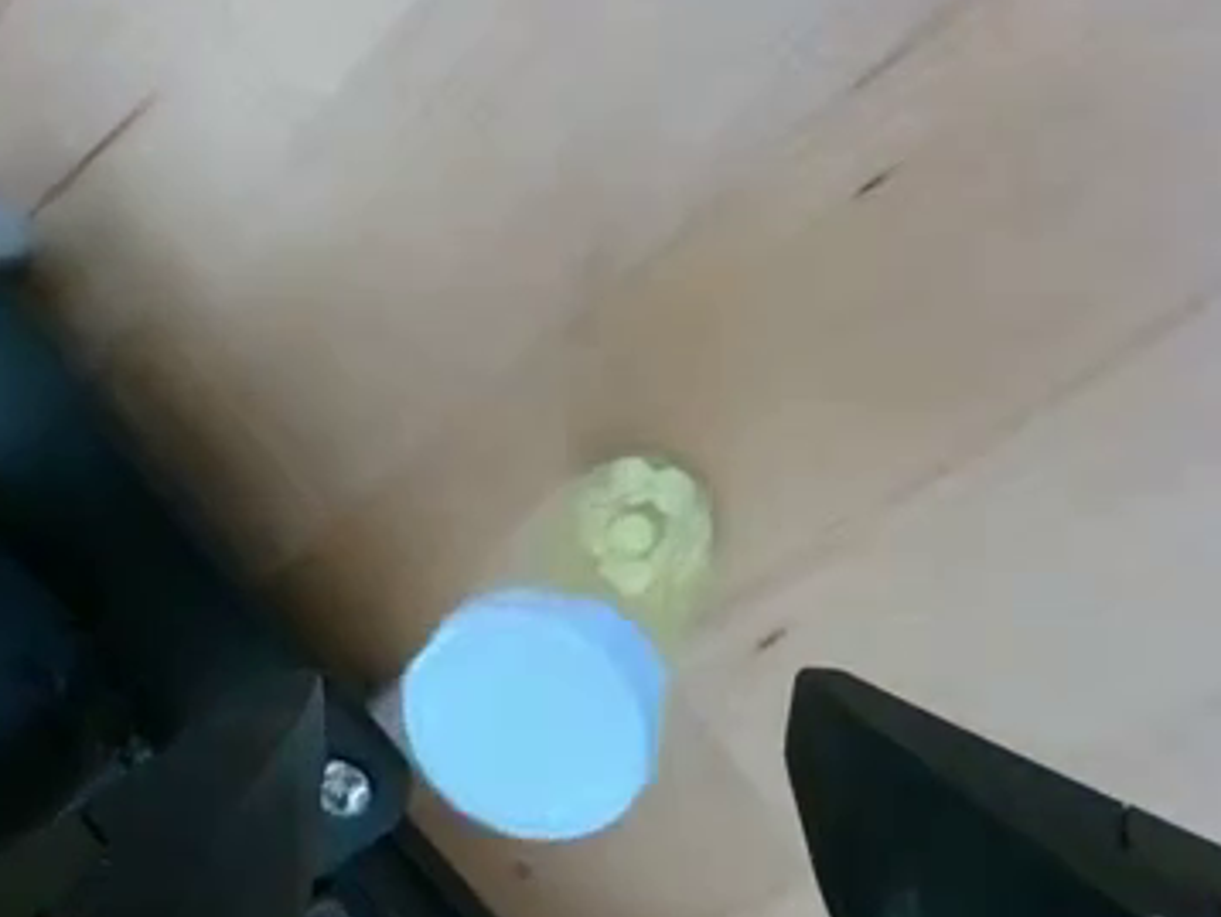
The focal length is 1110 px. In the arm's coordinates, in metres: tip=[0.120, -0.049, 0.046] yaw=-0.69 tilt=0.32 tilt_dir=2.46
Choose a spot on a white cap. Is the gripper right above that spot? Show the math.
White cap: pixel (533, 683)
Spot straight below the gripper: (556, 717)
Gap right in the picture ≈ -0.003 m
Gap up in the picture ≈ 0.004 m
Picture right, in the arm's axes = (cos(yaw), sin(yaw)) = (cos(-0.69), sin(-0.69)) = (0.771, -0.637)
Picture up, in the arm's axes = (-sin(yaw), cos(yaw)) = (0.637, 0.771)
Move = gap right · picture right + gap up · picture up = -0.003 · (0.771, -0.637) + 0.004 · (0.637, 0.771) = (0.000, 0.005) m
Target = tip + move = (0.120, -0.049) + (0.000, 0.005) = (0.120, -0.044) m
Length of the move = √(0.000² + 0.005²) = 0.005 m
Lined up (within 0.02 m)? 0.005 < 0.02, so yes
